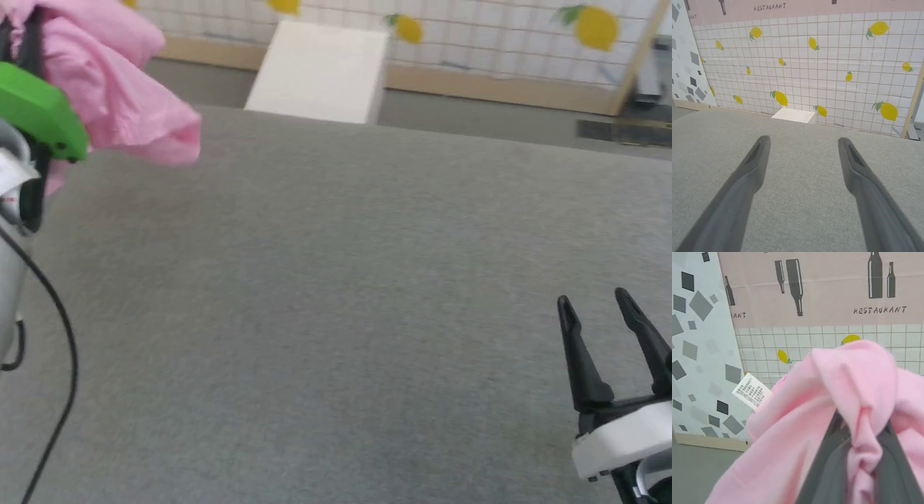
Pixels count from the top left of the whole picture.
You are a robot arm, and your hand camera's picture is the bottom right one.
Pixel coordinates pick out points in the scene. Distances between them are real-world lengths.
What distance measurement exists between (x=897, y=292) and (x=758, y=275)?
1.480 ft

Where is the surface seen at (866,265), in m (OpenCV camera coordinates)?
(0.198, -0.333, 0.649)

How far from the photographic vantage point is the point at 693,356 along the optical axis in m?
1.04

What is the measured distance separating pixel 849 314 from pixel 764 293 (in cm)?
29.8

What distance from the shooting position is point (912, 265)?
599 millimetres

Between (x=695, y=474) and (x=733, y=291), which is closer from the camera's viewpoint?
(x=733, y=291)

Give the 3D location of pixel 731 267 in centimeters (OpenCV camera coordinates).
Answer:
(-21.5, -36.8, 82.6)

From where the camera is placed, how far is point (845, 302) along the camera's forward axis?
713 mm

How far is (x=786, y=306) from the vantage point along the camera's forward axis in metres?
0.80

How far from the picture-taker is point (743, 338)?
91.4cm

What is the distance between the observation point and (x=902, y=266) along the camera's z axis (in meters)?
0.61

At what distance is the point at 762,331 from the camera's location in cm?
87.1

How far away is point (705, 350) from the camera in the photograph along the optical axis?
100.0 centimetres

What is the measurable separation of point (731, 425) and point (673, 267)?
65.3cm

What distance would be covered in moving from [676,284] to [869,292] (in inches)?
27.58

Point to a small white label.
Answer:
(752, 392)

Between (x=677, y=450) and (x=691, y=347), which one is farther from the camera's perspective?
(x=677, y=450)

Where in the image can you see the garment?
(852, 465)

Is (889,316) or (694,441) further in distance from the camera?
(694,441)
